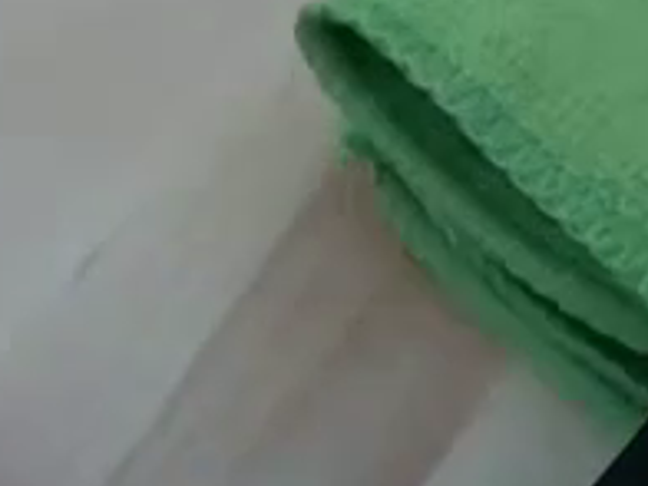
Is point (150, 81) at less than 77 millimeters from the camera? Write 1 for yes and 0 for no.
0
Is point (530, 170) at less than 200 millimeters from the camera? Write 1 for yes and 0 for no.
1
Is point (398, 375) at less than 50 millimeters from the camera? Write 1 for yes and 0 for no.
0
Is point (81, 114) at less than 54 millimeters from the camera? Write 1 for yes and 0 for no.
0
